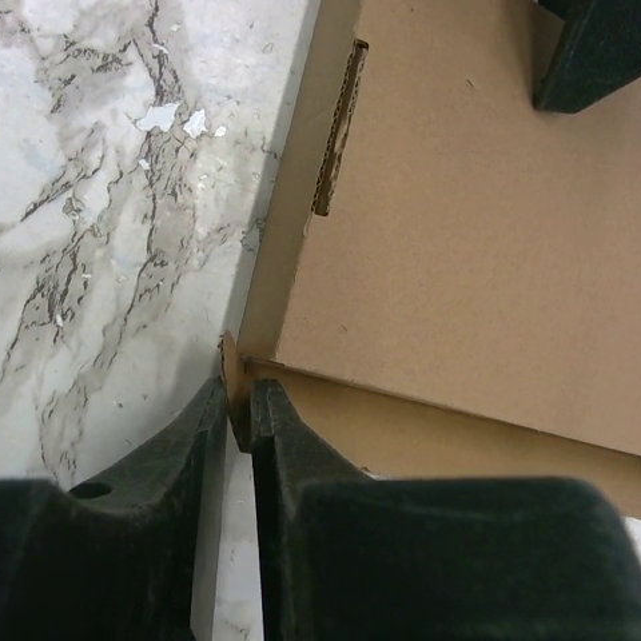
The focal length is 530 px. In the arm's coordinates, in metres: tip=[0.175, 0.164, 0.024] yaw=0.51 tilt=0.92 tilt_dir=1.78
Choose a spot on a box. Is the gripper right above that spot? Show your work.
Box: pixel (473, 254)
Spot straight below the gripper: (223, 381)
Error right in the picture ≈ 0.065 m
Error up in the picture ≈ 0.038 m
Picture right, in the arm's axes = (cos(yaw), sin(yaw)) = (cos(0.51), sin(0.51)) = (0.873, 0.488)
Picture up, in the arm's axes = (-sin(yaw), cos(yaw)) = (-0.488, 0.873)
Move = error right · picture right + error up · picture up = 0.065 · (0.873, 0.488) + 0.038 · (-0.488, 0.873) = (0.038, 0.065) m
New position = tip + move = (0.175, 0.164) + (0.038, 0.065) = (0.213, 0.229) m
Distance to move = √(0.038² + 0.065²) = 0.075 m
Lined up (within 0.02 m)? 0.075 ≥ 0.02, so no
